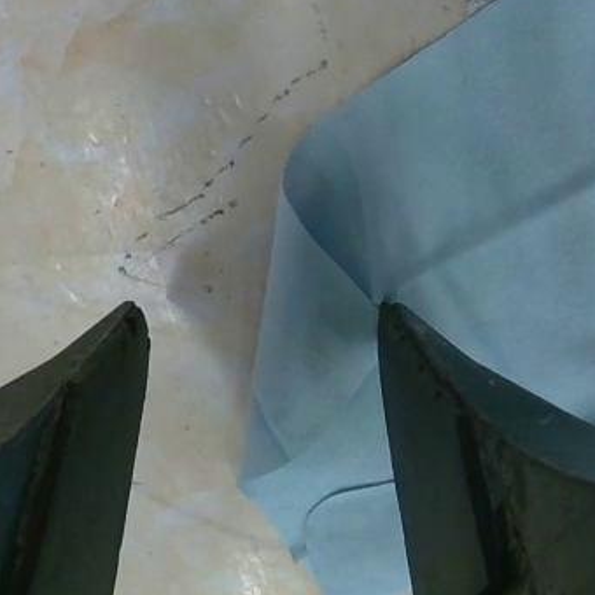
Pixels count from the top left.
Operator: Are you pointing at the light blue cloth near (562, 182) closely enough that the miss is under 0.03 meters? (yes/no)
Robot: No
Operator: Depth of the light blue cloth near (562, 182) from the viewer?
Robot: In this image, the depth of the light blue cloth near (562, 182) is roughly 0.136 meters.
